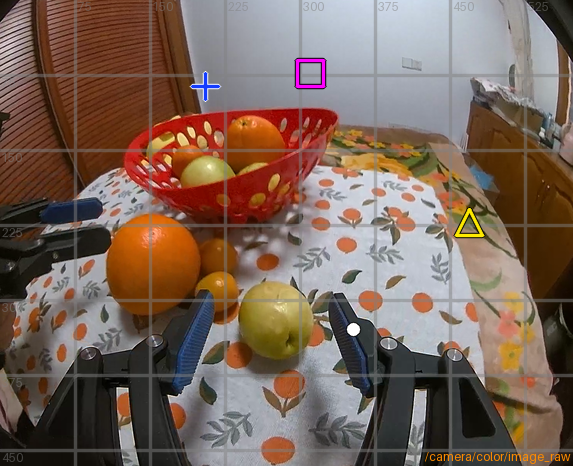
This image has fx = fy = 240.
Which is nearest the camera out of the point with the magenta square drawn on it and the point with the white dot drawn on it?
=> The point with the white dot drawn on it.
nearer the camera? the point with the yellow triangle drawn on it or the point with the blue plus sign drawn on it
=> The point with the yellow triangle drawn on it.
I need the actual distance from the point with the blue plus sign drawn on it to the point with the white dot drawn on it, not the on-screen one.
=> 2.496 m.
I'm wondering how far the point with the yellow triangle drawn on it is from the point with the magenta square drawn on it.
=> 1.722 m.
